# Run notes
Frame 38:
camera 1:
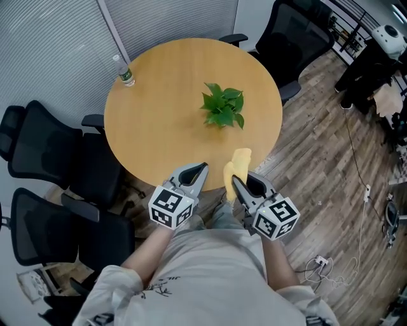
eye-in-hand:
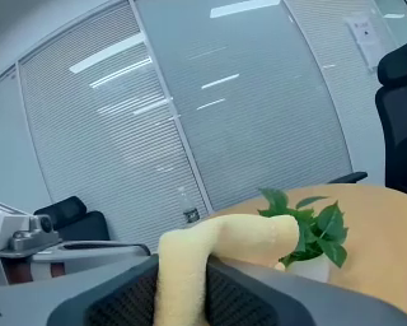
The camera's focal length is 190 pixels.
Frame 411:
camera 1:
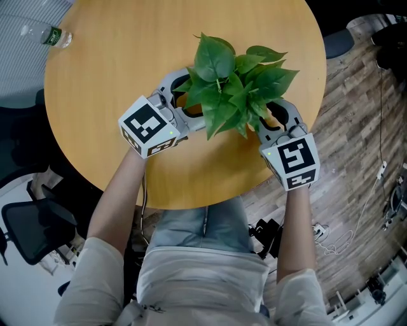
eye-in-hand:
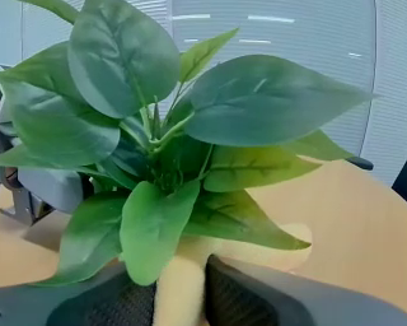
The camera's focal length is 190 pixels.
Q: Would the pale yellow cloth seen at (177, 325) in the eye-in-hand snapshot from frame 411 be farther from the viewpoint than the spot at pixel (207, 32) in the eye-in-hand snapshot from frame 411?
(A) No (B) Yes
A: A
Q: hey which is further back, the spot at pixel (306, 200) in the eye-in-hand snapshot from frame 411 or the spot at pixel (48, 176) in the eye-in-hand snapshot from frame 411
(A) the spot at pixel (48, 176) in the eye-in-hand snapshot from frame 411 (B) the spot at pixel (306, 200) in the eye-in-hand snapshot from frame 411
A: B
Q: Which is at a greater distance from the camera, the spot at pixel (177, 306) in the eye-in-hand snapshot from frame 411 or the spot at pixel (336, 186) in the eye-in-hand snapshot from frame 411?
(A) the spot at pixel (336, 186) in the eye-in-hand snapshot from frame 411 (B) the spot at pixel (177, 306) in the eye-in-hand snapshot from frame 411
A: A
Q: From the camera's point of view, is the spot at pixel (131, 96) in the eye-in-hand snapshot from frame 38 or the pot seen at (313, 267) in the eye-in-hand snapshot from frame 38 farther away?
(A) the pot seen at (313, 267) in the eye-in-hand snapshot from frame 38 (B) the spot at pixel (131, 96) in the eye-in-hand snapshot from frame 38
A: B
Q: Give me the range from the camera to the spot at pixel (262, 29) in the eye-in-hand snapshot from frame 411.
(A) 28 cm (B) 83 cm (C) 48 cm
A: B
